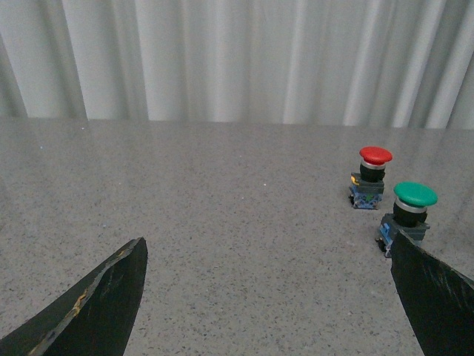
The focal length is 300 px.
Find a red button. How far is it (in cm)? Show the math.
Location: (375, 156)
Opposite edges: (361, 156), (392, 156)
Apparent size = 392 − 361 = 31 px
Real size ≈ 3.5 cm
Distance = focal length × real size ÷ apparent size = 300 × 3.5 ÷ 31 = 33.9 cm
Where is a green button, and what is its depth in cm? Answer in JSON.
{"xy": [415, 195], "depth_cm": 27.2}
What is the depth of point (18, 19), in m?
0.607
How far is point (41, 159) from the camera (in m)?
0.506
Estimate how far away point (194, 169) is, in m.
0.479
